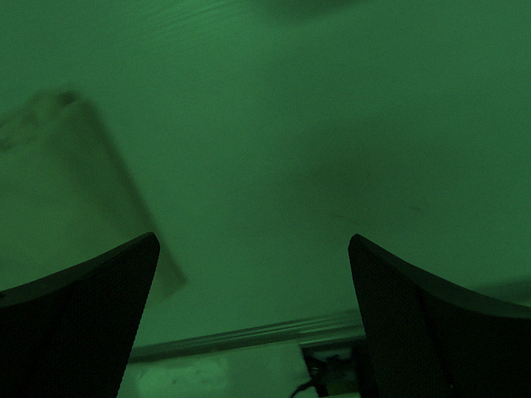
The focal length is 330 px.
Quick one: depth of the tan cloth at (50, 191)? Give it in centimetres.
33.0 centimetres.
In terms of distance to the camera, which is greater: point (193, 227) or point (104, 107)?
Point (193, 227).
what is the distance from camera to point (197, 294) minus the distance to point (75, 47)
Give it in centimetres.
12.5 centimetres.
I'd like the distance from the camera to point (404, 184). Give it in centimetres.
34.8 centimetres.
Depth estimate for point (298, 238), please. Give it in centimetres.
38.9 centimetres.
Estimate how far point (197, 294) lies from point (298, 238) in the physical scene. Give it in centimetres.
16.5 centimetres.
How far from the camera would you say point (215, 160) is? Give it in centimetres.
35.5 centimetres.
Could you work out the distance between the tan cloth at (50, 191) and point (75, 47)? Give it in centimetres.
14.5 centimetres.
